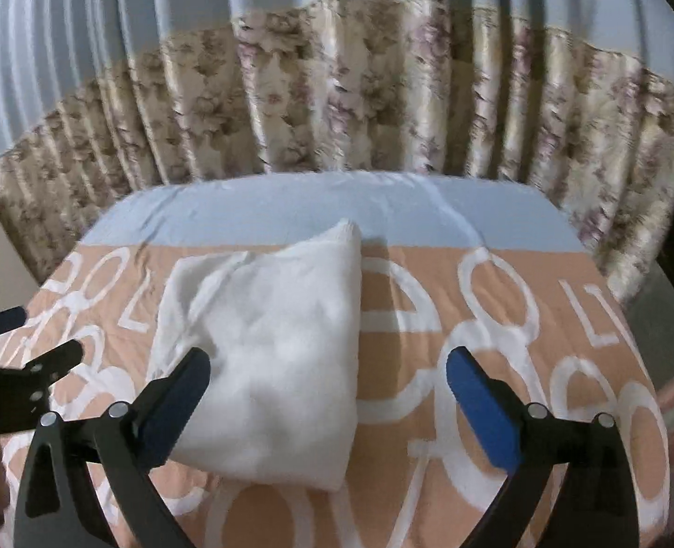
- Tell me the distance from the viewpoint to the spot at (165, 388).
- 7.5 centimetres
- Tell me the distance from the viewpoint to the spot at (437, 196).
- 47.5 centimetres
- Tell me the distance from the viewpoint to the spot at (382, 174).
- 55.7 centimetres
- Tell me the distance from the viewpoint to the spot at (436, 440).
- 20.2 centimetres
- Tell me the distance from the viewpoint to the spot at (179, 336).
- 22.9 centimetres
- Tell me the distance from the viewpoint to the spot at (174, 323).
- 23.5 centimetres
